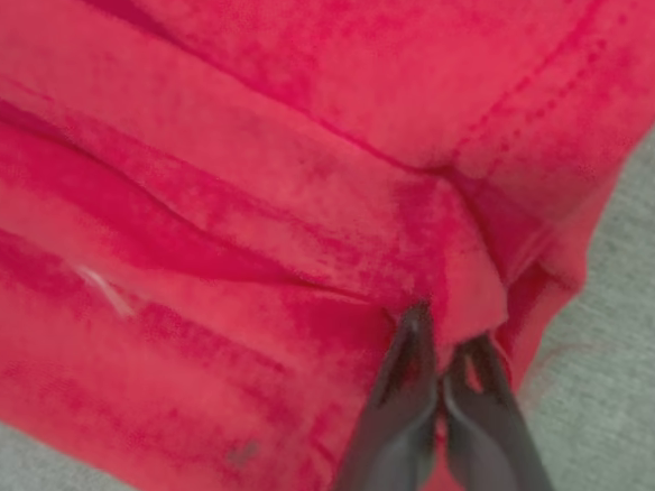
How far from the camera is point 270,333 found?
0.10 meters

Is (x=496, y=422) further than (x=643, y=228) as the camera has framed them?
No

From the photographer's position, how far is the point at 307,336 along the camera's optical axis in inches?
4.01

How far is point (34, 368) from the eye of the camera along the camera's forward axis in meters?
0.12

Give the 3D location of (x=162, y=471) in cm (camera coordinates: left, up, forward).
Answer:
(3.2, -4.4, 11.1)

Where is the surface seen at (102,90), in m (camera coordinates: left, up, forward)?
(0.038, 0.027, 0.105)

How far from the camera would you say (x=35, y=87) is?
10.8cm

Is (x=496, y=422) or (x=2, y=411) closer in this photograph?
(x=496, y=422)

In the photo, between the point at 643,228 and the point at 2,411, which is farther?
the point at 2,411

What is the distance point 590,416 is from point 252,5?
0.326ft

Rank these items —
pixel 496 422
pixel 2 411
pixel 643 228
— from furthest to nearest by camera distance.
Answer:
pixel 2 411
pixel 643 228
pixel 496 422

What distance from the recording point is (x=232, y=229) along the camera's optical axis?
0.344 ft

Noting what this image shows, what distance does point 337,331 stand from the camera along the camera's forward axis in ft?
0.33

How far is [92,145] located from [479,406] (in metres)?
0.08

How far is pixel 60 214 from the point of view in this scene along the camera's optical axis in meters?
0.11

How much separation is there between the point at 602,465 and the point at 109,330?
102 millimetres

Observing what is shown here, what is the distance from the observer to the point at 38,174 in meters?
0.11

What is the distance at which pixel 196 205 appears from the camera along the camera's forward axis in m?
0.11

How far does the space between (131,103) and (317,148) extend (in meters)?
0.03

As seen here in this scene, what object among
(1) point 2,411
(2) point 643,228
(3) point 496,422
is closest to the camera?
(3) point 496,422

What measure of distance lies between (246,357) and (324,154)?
0.134ft

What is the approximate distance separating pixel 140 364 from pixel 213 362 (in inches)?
0.56

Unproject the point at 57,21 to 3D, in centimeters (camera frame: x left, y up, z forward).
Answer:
(4.6, 3.8, 10.6)
